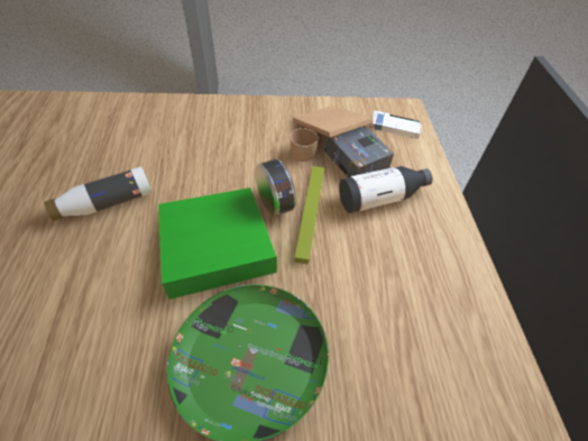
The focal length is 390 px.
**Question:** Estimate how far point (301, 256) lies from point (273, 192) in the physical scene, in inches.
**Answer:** 4.0 inches

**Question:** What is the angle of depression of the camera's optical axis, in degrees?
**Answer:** 52°

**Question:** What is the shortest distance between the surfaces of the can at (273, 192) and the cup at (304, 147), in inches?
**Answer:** 2.8 inches

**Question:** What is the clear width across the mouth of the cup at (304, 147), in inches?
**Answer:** 1.9 inches

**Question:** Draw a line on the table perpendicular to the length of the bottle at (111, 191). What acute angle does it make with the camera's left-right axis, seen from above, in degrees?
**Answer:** 58°

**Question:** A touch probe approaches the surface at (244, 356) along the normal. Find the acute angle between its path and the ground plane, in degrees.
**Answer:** 90°

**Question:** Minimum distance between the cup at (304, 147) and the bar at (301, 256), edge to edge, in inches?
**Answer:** 1.0 inches

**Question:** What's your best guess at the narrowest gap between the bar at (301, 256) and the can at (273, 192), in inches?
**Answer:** 0.7 inches

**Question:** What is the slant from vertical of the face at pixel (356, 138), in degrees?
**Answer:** 90°

